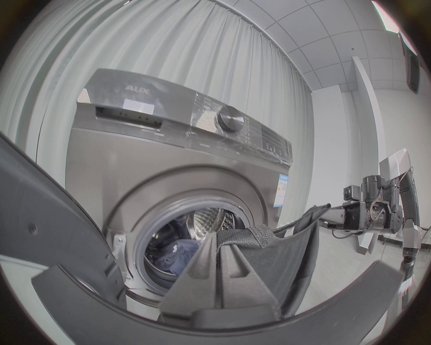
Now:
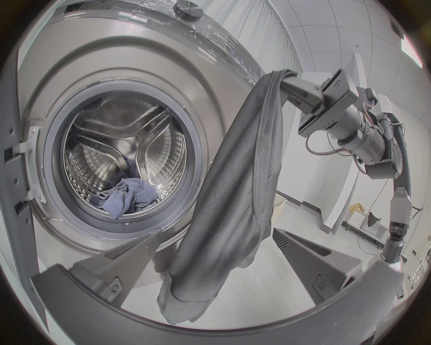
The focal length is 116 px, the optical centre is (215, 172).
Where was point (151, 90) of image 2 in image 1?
[216, 203]
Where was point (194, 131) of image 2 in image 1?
[245, 219]
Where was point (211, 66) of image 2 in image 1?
[253, 168]
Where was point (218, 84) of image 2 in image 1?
[259, 179]
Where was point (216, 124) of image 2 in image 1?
[259, 206]
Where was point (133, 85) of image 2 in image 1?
[203, 203]
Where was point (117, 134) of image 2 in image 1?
hidden
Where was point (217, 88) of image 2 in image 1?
[259, 183]
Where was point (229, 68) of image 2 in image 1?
[265, 161]
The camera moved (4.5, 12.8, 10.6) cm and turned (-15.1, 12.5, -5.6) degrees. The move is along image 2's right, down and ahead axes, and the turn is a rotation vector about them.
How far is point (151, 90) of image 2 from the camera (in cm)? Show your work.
Match in image 1: (216, 203)
Lens distortion: too large to triangulate
Depth by eye: about 14.5 cm
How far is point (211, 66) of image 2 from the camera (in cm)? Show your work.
Match in image 1: (253, 168)
Lens distortion: too large to triangulate
Depth by eye: about 18.0 cm
